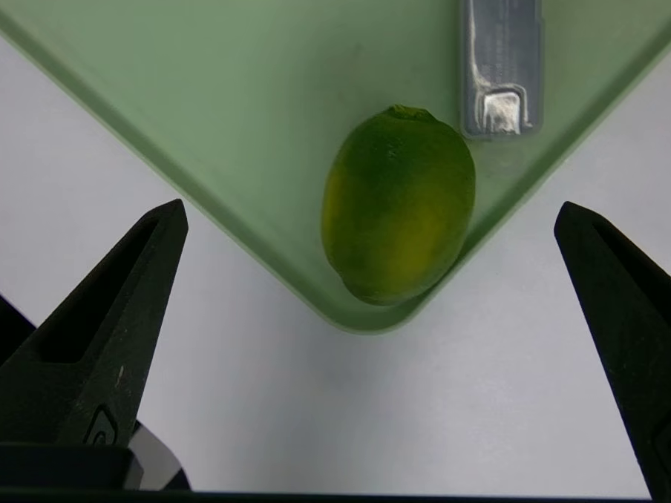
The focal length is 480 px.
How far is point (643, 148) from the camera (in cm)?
22.3
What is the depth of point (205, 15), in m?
0.250
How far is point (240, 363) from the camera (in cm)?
28.3
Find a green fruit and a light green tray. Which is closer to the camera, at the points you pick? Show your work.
Green fruit: pixel (401, 181), depth ≈ 18.5 cm
Light green tray: pixel (229, 64), depth ≈ 25.2 cm
Comparison: 18.5 < 25.2
Answer: green fruit
